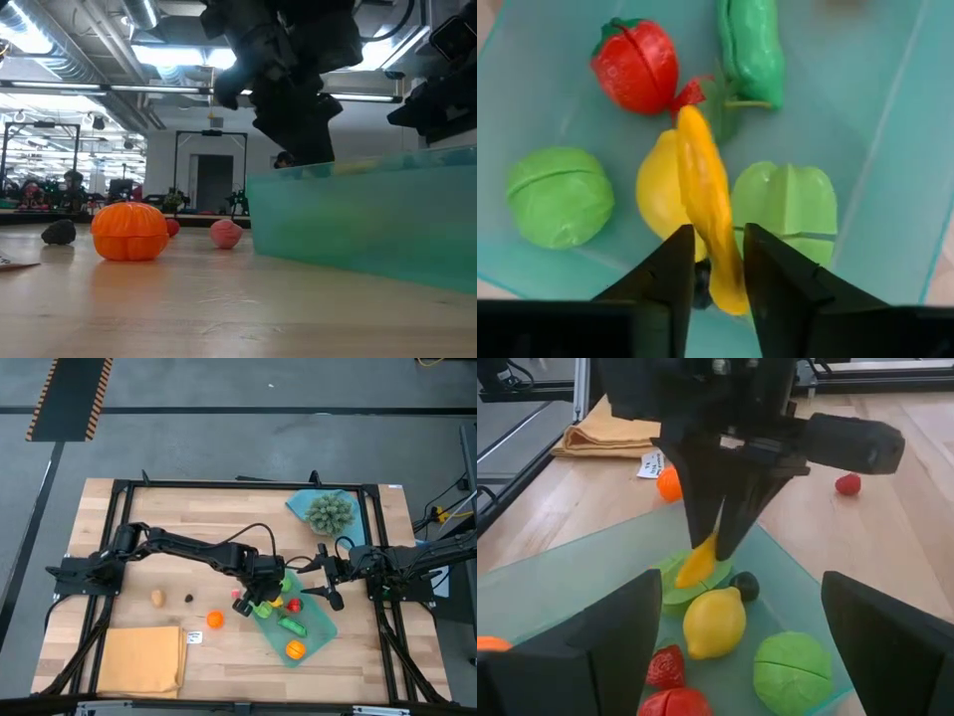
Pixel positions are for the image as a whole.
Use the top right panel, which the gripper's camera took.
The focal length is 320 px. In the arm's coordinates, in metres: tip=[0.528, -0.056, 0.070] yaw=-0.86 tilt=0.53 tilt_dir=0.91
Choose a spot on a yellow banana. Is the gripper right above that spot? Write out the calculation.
Yellow banana: at (705, 207)
Going straight down, the gripper lands at: (720, 238)
Offset right in the picture ~ -0.004 m
Offset up in the picture ~ 0.009 m
Picture right, in the arm's axes = (cos(yaw), sin(yaw)) = (cos(-0.86), sin(-0.86)) = (0.652, -0.758)
Picture up, in the arm's axes = (-sin(yaw), cos(yaw)) = (0.758, 0.652)
Move = offset right * picture right + offset up * picture up = -0.004 * (0.652, -0.758) + 0.009 * (0.758, 0.652) = (0.004, 0.009) m
Target = tip + move = (0.528, -0.056) + (0.004, 0.009) = (0.532, -0.047) m
Distance to move = sqrt(0.004**2 + 0.009**2) = 0.010 m
Lined up (within 0.02 m)? 0.010 < 0.02, so yes
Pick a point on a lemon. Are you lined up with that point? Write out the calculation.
Lemon: at (656, 194)
Going straight down, the gripper lands at: (720, 238)
Offset right in the picture ~ -0.029 m
Offset up in the picture ~ 0.018 m
Picture right, in the arm's axes = (cos(yaw), sin(yaw)) = (cos(-0.86), sin(-0.86)) = (0.652, -0.758)
Picture up, in the arm's axes = (-sin(yaw), cos(yaw)) = (0.758, 0.652)
Move = offset right * picture right + offset up * picture up = -0.029 * (0.652, -0.758) + 0.018 * (0.758, 0.652) = (-0.005, 0.034) m
Target = tip + move = (0.528, -0.056) + (-0.005, 0.034) = (0.523, -0.022) m
Distance to move = sqrt((-0.005)**2 + 0.034**2) = 0.034 m
Lined up (within 0.02 m)? 0.034 >= 0.02, so no
